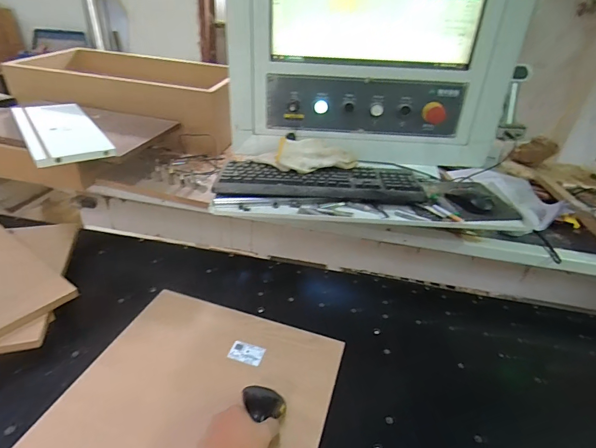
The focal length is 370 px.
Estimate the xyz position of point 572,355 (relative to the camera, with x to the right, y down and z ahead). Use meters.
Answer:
(0.551, 0.263, 0.736)

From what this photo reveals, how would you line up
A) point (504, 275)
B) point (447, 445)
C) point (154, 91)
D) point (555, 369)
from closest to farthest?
point (447, 445) → point (555, 369) → point (154, 91) → point (504, 275)

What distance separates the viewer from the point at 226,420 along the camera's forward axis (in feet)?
1.553

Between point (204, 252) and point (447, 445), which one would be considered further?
point (204, 252)

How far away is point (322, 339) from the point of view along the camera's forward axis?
2.316 ft

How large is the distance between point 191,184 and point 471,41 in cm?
71.4

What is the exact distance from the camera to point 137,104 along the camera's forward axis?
1.082 metres

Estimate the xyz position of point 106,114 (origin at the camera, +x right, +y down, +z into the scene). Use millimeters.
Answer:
(-550, -314, 1052)

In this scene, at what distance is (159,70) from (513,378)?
1.439 m

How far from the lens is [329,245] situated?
1.257 meters

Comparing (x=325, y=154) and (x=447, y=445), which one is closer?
(x=447, y=445)

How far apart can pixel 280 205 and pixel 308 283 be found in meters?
0.223

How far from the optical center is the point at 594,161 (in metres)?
1.385

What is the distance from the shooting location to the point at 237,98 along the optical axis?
2.807ft

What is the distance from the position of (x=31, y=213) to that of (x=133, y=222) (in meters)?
1.579

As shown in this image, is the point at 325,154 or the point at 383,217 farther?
the point at 325,154

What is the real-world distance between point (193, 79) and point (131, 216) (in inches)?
21.96

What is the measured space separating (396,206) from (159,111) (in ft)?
2.478

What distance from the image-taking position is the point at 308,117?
868 millimetres

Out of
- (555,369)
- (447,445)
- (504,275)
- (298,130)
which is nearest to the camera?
(447,445)

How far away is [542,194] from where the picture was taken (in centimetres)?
102.5

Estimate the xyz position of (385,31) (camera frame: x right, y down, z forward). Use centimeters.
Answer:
(19.2, -42.2, 80.3)

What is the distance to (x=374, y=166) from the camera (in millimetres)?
892
